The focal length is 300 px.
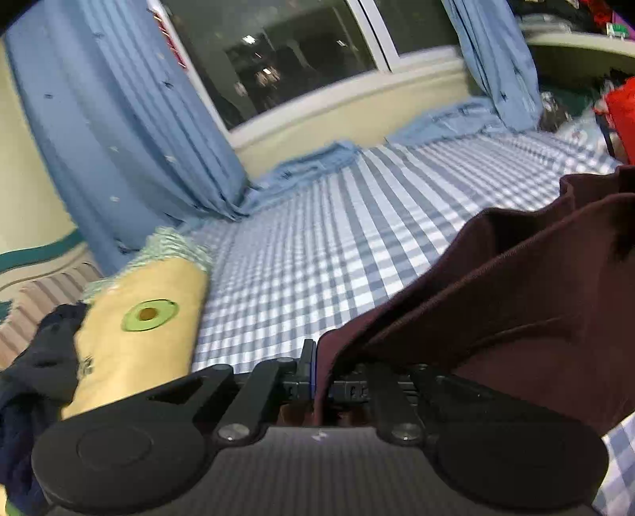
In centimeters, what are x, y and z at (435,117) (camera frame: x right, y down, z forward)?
(47.9, -65.3, 103.7)

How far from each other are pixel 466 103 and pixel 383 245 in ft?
2.819

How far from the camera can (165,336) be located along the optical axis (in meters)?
0.567

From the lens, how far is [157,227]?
1299 mm

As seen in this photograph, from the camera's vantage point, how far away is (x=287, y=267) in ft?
2.373

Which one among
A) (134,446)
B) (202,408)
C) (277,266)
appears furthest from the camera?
(277,266)

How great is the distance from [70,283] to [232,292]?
951mm

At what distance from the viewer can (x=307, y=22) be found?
38.25 inches

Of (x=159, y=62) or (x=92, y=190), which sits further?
(x=92, y=190)

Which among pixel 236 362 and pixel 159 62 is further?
pixel 159 62

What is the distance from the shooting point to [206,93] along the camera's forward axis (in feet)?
3.630

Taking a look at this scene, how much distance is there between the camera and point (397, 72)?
103.6 cm

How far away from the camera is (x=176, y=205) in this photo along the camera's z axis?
1218 millimetres

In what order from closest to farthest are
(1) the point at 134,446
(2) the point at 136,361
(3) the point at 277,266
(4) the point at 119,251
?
(1) the point at 134,446 < (2) the point at 136,361 < (3) the point at 277,266 < (4) the point at 119,251

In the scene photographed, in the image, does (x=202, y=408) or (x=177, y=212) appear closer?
(x=202, y=408)

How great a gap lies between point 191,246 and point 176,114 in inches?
20.62

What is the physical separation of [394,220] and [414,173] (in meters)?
0.259

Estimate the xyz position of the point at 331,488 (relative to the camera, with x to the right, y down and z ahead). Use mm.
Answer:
(2, 39, 44)

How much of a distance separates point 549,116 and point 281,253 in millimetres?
1120

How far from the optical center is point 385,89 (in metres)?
1.054

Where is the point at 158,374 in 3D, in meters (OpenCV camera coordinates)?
(-0.318, 0.196, 0.493)

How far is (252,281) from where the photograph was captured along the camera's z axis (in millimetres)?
745

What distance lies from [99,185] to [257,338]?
1.224 m
